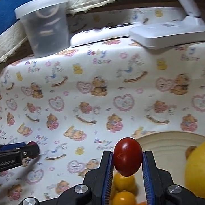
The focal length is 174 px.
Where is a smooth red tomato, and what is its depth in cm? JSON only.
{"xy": [127, 156], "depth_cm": 11.8}
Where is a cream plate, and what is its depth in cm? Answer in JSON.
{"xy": [167, 143], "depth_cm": 25.7}
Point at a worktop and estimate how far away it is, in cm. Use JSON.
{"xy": [155, 101], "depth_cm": 28.3}
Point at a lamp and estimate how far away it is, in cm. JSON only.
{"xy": [172, 33], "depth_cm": 21.8}
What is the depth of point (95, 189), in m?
0.081
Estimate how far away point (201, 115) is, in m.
0.277
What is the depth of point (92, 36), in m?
0.285
